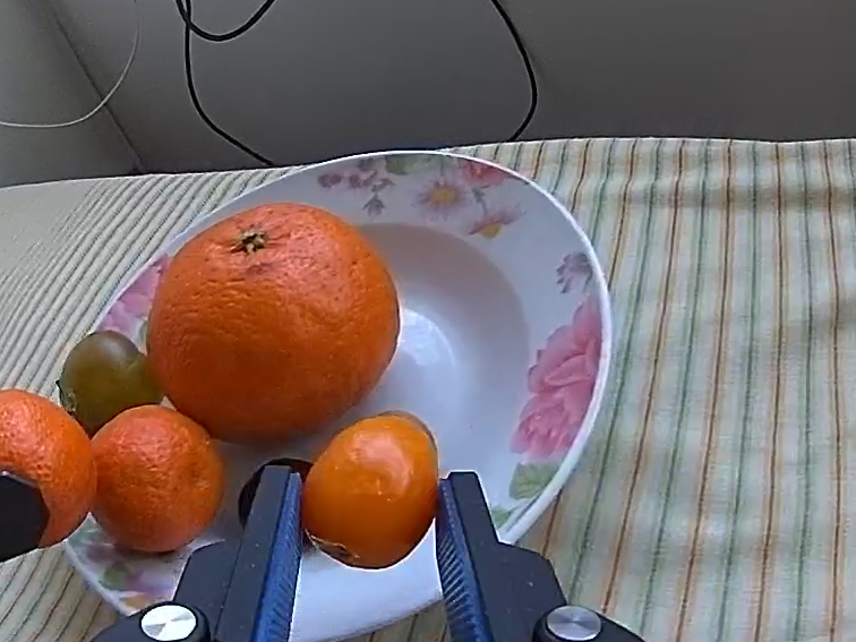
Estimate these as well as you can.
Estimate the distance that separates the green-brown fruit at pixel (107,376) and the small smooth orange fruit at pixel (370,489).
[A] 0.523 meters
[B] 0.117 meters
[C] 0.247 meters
B
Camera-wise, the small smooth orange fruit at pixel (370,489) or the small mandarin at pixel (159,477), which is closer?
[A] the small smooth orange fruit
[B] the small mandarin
A
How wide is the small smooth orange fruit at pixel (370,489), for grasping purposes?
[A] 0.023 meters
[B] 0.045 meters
A
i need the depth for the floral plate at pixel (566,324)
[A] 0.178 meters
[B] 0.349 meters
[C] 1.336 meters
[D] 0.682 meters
A
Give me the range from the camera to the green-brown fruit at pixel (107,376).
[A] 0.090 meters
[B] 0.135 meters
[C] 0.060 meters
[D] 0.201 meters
D
